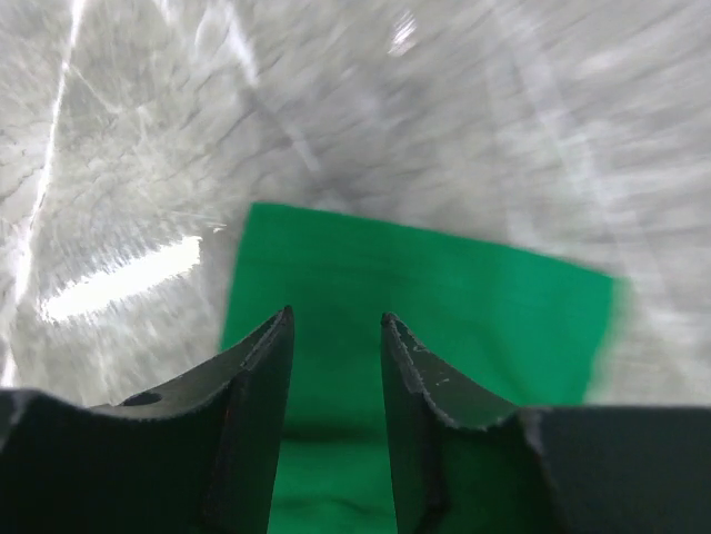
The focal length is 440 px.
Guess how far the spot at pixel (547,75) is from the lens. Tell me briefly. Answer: Roughly 17.9 cm.
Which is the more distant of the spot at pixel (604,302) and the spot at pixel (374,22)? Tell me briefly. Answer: The spot at pixel (604,302) is more distant.
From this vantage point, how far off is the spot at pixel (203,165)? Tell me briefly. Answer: Estimated at 15.6 cm.
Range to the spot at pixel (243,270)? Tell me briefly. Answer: That's 16.4 cm.
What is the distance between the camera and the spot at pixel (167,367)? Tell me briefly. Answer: It's 16.2 cm away.
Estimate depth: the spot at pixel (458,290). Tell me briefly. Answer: The depth is 18.2 cm.
